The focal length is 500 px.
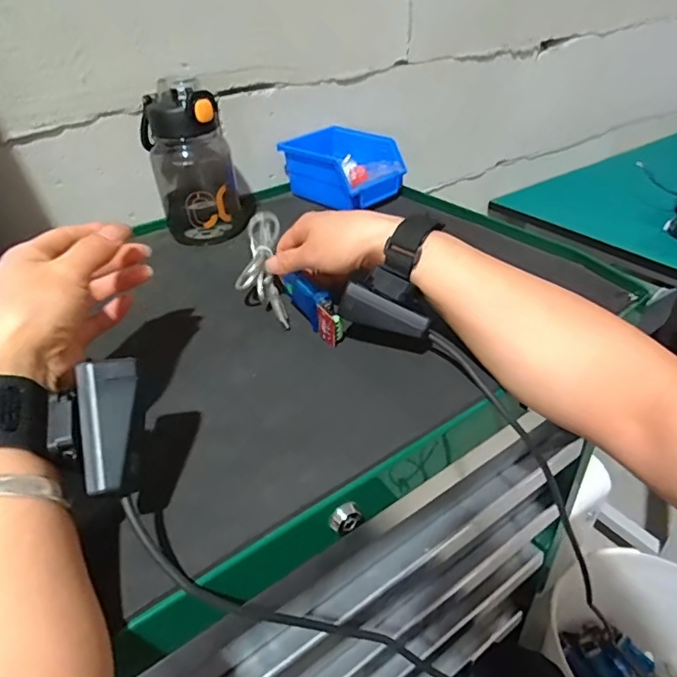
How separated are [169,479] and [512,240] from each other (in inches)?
16.88

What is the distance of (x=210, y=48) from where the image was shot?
0.594 metres

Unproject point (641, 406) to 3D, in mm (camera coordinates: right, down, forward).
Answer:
(192, 43, 317)

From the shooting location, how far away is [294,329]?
17.33 inches

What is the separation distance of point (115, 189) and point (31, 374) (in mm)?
410

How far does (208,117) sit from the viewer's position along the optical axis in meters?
0.527

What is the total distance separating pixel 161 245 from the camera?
1.998 ft

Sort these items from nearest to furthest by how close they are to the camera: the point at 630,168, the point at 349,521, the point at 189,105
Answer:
the point at 349,521
the point at 189,105
the point at 630,168

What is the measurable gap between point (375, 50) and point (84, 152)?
46.4cm

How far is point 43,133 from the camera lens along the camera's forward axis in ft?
1.763

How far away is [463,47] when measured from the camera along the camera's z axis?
3.638 ft

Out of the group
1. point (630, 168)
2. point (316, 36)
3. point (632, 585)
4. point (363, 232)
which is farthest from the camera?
point (630, 168)

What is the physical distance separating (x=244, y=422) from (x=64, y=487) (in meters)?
0.119

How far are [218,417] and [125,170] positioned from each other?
394mm

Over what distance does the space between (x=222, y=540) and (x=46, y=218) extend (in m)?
0.470

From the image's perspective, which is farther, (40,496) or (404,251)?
(404,251)

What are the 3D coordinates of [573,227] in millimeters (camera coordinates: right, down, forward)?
(407, -193, 865)

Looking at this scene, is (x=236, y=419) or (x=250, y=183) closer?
(x=236, y=419)

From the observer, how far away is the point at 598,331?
0.339 m

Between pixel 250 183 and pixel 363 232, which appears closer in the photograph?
pixel 363 232

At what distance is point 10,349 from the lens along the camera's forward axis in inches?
9.78

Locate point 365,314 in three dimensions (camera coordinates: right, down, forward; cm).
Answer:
(2.1, -1.8, 38.1)

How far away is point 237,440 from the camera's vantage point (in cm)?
32.7
